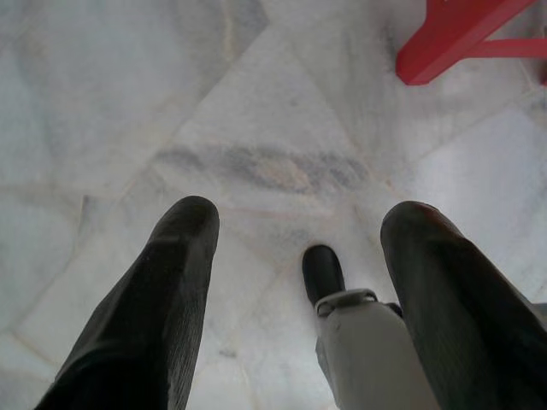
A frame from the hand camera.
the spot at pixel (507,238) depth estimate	0.673 m.
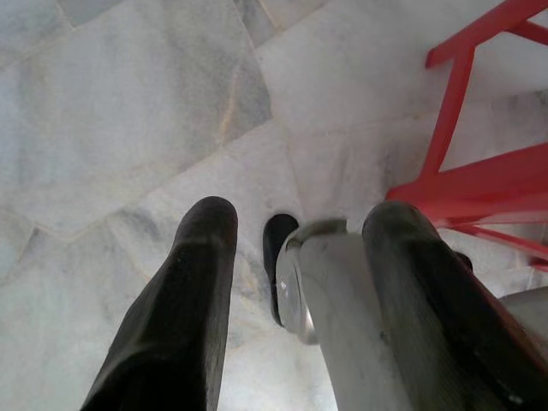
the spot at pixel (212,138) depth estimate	0.638 m.
